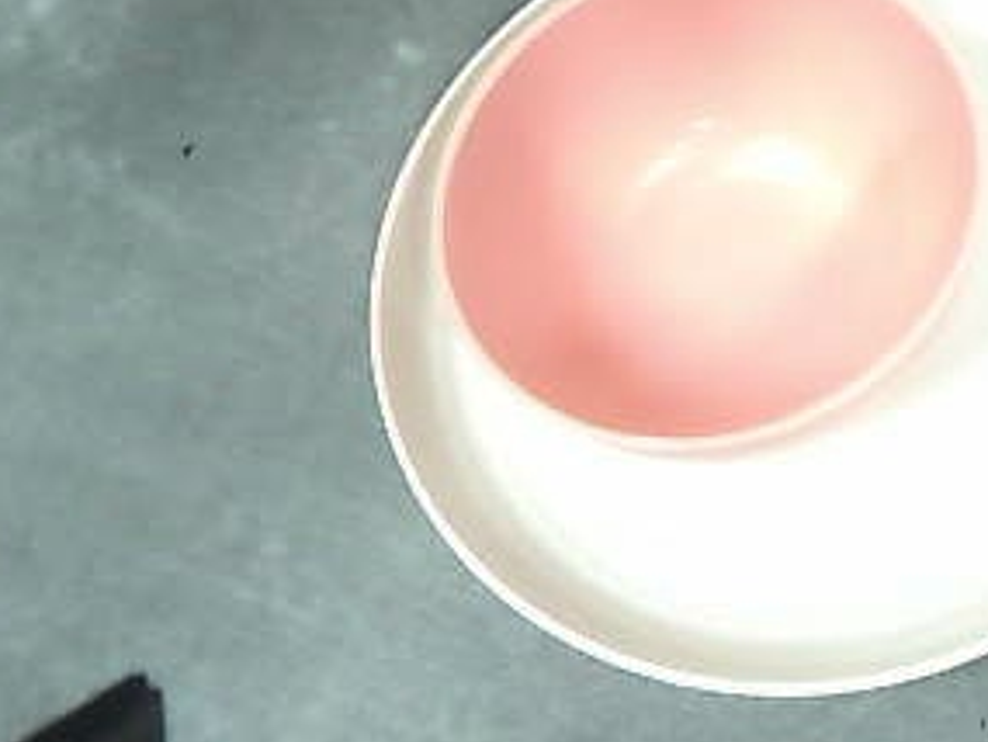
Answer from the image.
Give your best guess for how wide the bowl at (705, 199) is. Roughly is fine.
Roughly 12 centimetres
Tell me the distance from the viewpoint to the bowl at (705, 199). Roughly is fine.
Roughly 40 centimetres
